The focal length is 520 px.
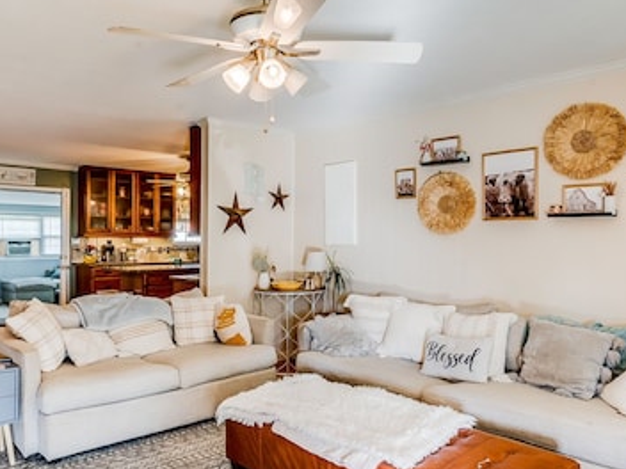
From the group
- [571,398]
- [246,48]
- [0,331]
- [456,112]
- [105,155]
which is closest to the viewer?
[246,48]

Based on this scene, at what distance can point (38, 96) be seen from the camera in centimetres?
400

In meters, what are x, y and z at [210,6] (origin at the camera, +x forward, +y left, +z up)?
(2.44, 0.49, 1.09)

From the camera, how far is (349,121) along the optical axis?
5038 mm

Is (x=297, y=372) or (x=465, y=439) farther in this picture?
(x=297, y=372)

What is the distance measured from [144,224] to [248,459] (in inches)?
247

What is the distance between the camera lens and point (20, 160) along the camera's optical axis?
7328mm

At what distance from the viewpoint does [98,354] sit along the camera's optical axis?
11.3ft

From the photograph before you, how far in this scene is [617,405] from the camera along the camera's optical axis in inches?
105

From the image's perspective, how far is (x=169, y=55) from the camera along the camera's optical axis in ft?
10.2

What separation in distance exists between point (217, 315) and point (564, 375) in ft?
8.11

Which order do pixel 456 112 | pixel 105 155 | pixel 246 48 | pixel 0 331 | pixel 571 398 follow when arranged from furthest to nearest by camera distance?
1. pixel 105 155
2. pixel 456 112
3. pixel 0 331
4. pixel 571 398
5. pixel 246 48

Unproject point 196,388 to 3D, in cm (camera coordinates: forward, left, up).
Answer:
(353, 82, -107)

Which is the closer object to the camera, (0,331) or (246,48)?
(246,48)

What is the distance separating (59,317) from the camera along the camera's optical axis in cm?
352

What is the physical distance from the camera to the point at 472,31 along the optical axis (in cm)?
286

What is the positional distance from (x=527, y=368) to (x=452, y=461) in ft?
4.21

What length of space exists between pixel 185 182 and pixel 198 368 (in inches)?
203

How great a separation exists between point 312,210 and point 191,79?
2.92 meters

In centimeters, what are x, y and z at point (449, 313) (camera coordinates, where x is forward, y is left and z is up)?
(380, -97, -57)

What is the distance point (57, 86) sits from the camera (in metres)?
3.73

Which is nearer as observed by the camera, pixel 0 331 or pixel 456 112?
pixel 0 331

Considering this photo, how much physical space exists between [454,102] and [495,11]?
1697 mm
